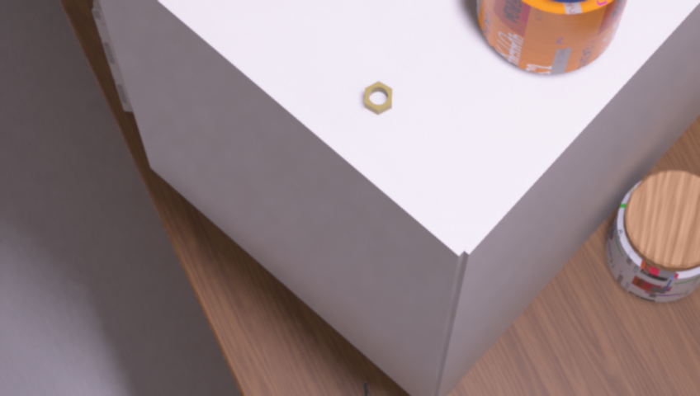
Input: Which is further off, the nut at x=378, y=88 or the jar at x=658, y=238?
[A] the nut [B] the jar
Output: B
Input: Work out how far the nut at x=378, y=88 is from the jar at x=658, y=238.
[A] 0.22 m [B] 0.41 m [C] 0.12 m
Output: B
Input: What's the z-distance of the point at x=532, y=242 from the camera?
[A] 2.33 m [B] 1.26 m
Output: B
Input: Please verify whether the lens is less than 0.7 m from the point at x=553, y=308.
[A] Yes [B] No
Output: B
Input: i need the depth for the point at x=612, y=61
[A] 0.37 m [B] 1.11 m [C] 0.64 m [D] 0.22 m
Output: B
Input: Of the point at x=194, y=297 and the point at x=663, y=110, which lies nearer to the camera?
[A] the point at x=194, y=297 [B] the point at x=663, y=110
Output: B
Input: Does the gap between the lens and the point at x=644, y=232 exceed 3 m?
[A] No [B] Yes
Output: A
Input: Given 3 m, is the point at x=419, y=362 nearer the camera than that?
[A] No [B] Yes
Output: B
